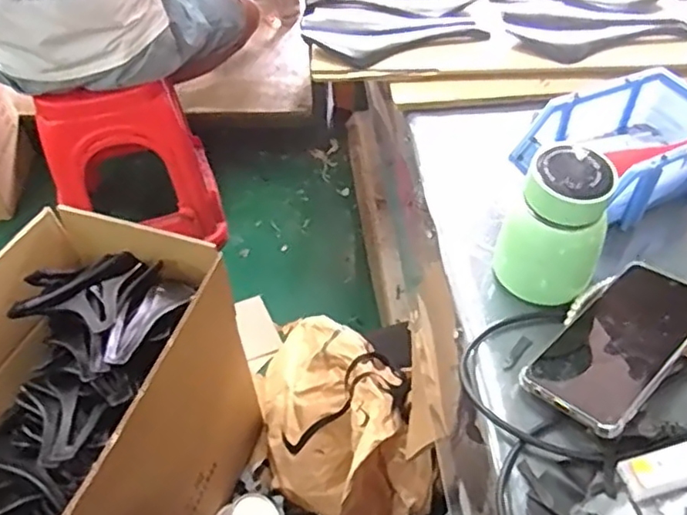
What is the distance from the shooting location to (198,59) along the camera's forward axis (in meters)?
1.639

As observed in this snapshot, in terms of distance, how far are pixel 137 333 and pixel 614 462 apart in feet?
2.086

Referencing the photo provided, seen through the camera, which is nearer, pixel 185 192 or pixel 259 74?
pixel 185 192

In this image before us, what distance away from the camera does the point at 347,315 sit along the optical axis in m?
1.603

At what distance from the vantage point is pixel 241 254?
1723mm

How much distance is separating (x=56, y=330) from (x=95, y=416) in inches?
10.82

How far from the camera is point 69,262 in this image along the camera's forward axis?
1005 mm

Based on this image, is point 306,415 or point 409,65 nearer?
point 409,65

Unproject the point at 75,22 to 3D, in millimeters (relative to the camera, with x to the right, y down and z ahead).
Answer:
(-521, -457, 1205)

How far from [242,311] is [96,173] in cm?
77.3

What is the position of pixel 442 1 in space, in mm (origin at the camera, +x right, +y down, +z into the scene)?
(134, -346, 837)

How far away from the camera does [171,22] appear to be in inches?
54.36

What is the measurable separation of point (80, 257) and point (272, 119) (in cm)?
112.8

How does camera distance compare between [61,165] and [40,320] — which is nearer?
[40,320]

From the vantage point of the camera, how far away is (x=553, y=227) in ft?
1.580

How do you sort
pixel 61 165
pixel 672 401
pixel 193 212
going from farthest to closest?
1. pixel 193 212
2. pixel 61 165
3. pixel 672 401

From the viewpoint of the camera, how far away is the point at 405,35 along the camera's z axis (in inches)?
30.74

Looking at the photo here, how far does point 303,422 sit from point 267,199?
3.031 feet

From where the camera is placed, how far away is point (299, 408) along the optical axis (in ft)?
3.887

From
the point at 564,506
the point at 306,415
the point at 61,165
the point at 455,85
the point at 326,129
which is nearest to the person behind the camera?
the point at 564,506

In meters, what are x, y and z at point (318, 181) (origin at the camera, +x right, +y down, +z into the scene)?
(-0.079, -0.243, 1.982)

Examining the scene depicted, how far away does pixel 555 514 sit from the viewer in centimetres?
40.2

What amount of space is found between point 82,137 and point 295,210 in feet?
2.088
